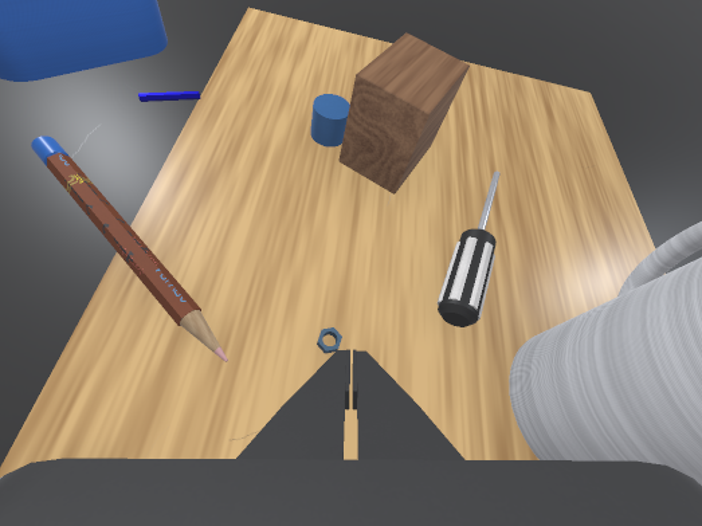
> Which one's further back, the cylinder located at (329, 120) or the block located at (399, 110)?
The cylinder.
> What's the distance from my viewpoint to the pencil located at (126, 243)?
~152 mm.
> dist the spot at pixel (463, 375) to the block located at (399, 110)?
~127 mm.
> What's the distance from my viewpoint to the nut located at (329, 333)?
~157 mm.
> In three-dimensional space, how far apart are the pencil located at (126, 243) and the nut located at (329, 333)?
~97 mm.
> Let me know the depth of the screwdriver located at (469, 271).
~166 mm.
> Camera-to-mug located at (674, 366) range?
~92 mm.
